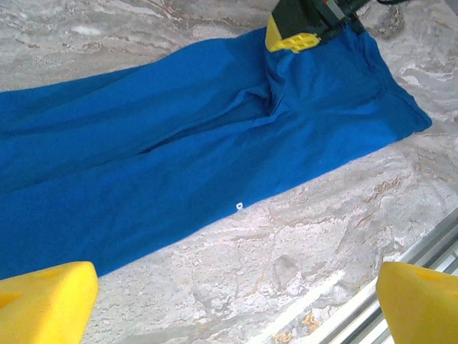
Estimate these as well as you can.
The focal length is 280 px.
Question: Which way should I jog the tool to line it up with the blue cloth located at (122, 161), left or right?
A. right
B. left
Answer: B

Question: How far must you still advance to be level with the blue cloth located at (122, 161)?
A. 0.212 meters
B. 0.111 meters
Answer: A

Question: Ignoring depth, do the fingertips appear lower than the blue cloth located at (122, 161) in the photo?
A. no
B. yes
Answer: B

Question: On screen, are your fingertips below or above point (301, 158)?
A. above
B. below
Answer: B

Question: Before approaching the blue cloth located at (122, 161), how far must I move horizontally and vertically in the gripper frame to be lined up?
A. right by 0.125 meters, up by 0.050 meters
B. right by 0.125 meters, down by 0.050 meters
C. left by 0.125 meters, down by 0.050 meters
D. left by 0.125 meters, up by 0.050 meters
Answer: C

